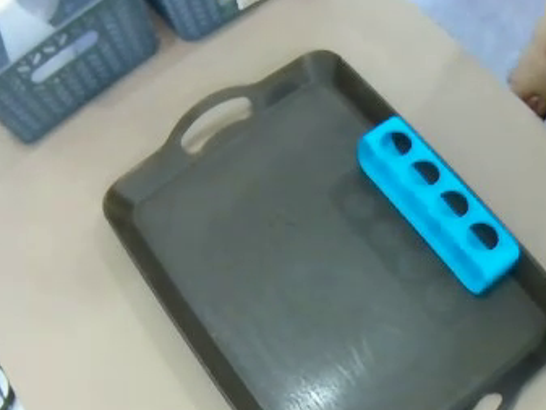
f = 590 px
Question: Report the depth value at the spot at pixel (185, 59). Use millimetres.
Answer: 677 millimetres

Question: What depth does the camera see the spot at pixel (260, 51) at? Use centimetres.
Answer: 66.2 centimetres

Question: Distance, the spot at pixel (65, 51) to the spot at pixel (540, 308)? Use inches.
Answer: 21.3 inches

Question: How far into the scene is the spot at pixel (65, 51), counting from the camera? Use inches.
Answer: 23.3 inches

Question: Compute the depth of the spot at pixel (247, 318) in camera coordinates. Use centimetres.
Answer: 52.6 centimetres

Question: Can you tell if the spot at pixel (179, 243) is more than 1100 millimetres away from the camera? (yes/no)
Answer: No

